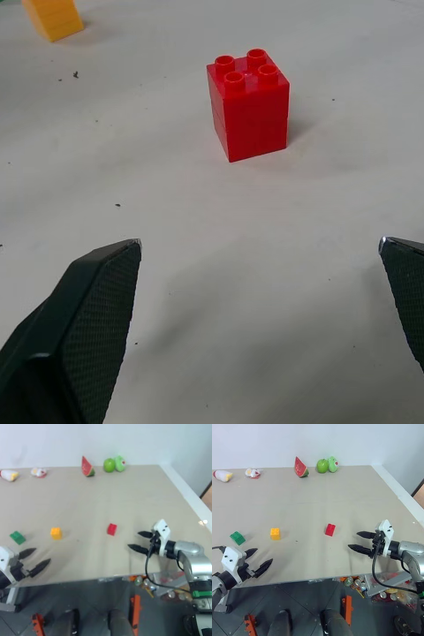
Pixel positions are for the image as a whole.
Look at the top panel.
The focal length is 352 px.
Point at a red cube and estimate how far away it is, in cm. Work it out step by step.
Position in the image: (247, 107)
Endpoints: (241, 56), (262, 154)
Size in the image = sqrt((262 - 241)^2 + (154 - 56)^2) = 100 px
Real size: about 4.7 cm
Depth = focal length * real size / size in the image = 352 * 4.7 / 100 = 16.5 cm
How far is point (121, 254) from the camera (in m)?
0.084
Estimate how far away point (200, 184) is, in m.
0.160
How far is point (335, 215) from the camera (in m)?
0.140
